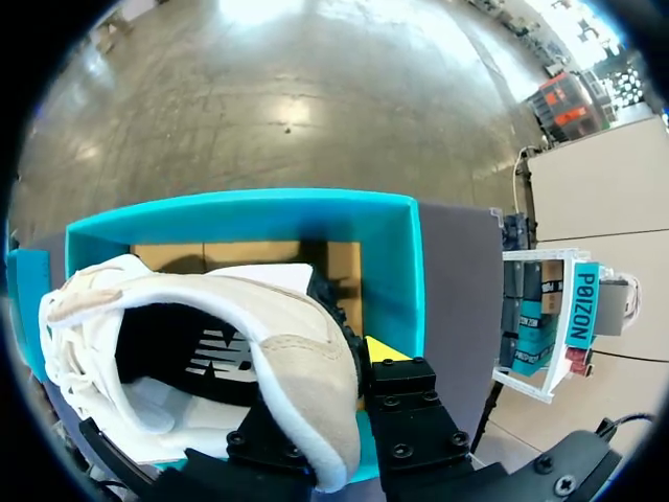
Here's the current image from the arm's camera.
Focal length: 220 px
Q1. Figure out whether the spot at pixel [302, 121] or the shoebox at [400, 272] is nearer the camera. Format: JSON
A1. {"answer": "shoebox at [400, 272]"}

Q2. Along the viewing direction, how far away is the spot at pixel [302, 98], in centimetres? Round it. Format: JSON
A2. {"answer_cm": 106}

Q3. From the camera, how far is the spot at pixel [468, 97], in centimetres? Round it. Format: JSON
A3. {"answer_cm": 146}

